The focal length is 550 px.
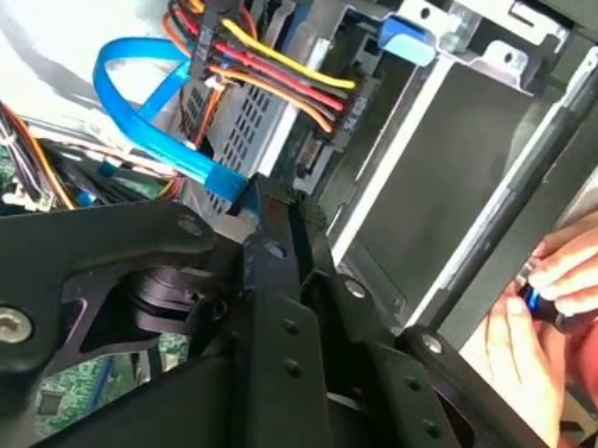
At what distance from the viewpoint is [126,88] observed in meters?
0.30

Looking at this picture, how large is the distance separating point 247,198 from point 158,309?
52 millimetres

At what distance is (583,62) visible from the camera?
186 mm

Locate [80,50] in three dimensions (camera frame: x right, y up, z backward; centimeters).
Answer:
(-11.7, 9.2, -28.7)

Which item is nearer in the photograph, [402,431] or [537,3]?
[402,431]

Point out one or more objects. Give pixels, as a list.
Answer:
- blue cable (148,110)

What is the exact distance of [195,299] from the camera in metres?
0.12

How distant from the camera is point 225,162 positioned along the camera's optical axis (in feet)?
0.75

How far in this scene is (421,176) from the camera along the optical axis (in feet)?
0.88

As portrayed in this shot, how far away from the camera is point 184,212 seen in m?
0.12

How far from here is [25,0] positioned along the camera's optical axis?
0.27 metres

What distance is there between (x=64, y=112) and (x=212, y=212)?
135 millimetres

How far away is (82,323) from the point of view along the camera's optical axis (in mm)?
95

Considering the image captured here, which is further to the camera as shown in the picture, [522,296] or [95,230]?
[522,296]

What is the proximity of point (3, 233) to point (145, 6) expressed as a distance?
23.9 cm

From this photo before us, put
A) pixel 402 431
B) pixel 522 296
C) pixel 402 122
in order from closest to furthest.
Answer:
pixel 402 431, pixel 402 122, pixel 522 296

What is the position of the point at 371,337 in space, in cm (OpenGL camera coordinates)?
(1.5, -2.3, -11.5)

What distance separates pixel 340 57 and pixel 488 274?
0.321ft
